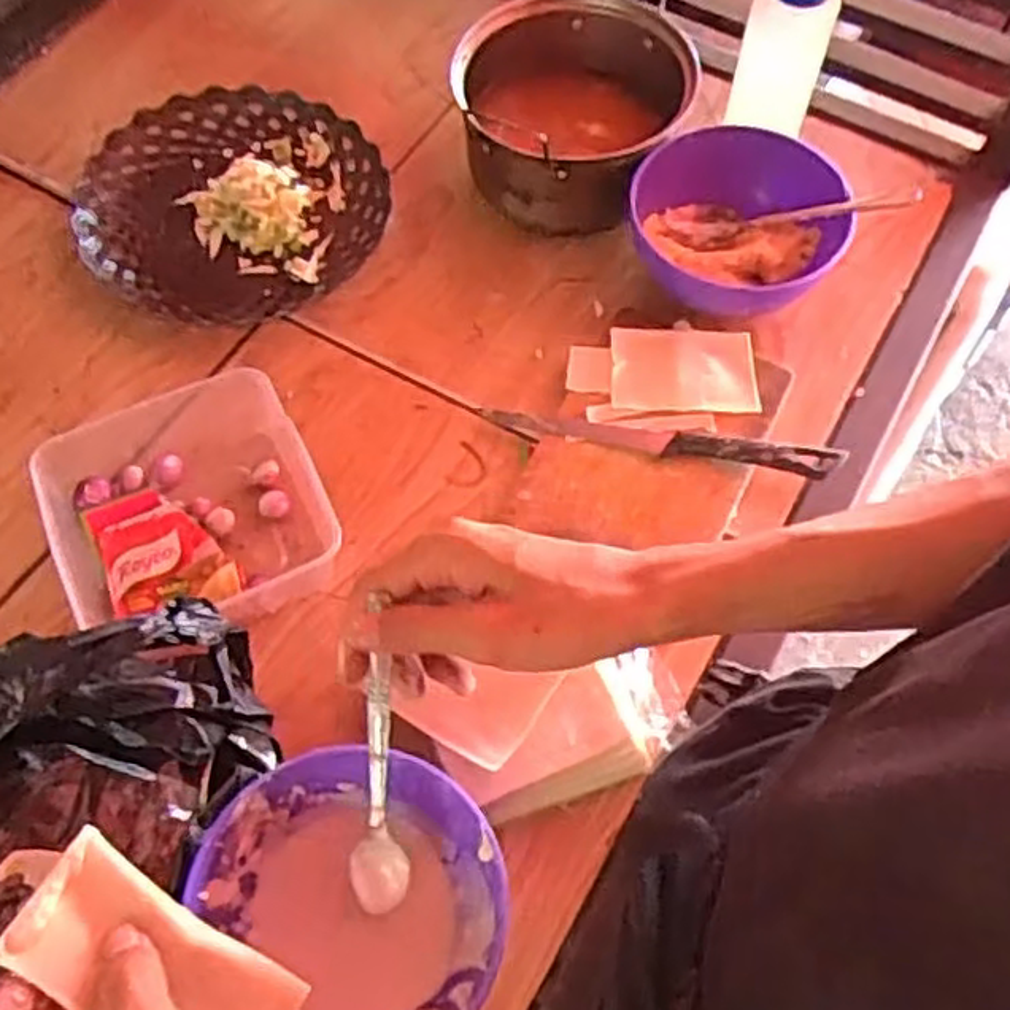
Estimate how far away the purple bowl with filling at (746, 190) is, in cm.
72.6
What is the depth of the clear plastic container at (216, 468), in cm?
64.1
